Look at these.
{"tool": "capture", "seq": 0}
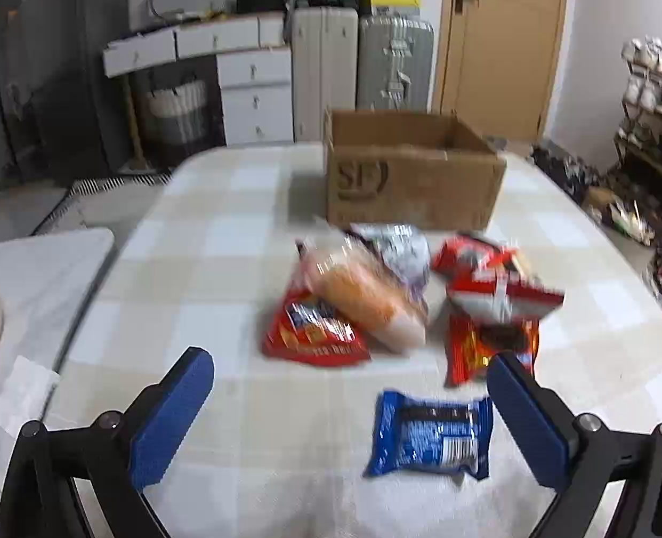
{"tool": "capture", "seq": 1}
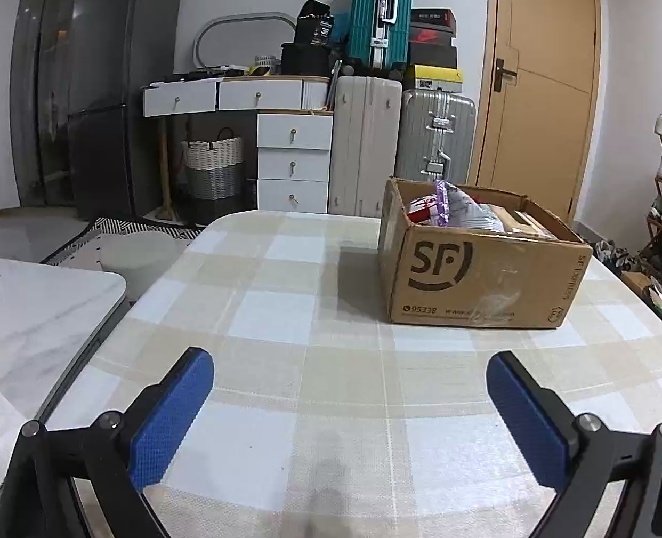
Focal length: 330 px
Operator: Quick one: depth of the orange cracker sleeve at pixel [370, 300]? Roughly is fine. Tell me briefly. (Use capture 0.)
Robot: 0.27 m or so.
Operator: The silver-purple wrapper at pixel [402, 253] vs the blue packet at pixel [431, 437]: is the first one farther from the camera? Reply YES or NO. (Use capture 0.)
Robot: YES
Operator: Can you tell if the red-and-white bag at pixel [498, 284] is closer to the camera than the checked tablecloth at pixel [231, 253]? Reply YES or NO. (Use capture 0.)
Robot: YES
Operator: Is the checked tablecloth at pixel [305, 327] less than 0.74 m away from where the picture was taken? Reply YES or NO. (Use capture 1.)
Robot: YES
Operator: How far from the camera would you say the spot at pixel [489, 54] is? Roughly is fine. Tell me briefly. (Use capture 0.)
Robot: Looks like 1.99 m.
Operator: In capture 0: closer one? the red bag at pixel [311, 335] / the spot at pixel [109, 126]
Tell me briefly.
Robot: the red bag at pixel [311, 335]
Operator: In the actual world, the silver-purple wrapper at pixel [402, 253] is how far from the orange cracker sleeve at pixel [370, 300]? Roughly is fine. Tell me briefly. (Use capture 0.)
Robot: 0.06 m
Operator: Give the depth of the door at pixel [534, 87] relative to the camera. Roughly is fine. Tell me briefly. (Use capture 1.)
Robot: Approximately 1.87 m.
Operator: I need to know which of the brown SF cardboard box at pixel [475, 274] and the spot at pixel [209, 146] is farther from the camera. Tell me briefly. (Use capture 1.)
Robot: The more distant is the spot at pixel [209, 146].
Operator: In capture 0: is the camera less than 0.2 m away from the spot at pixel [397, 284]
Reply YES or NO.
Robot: NO
